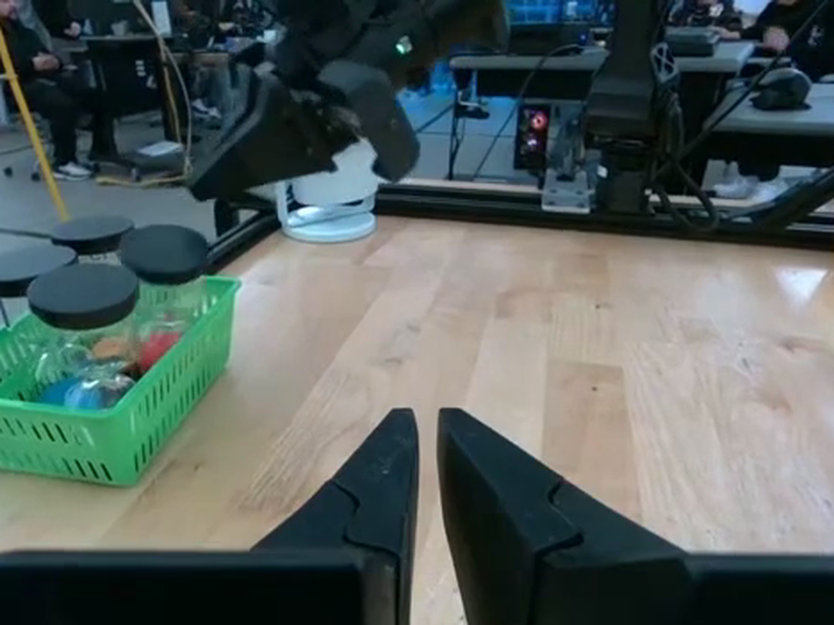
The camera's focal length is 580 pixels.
### For alignment with the jar near (84, 296), what lateral step should the arm take? Use millimetres. Roughly is fine. Write numbers in words.
Left one hundred thirty-three millimetres.

### Would moving the gripper 240 millimetres in its pointing direction leave it still before the jar near (84, 296)?
No.

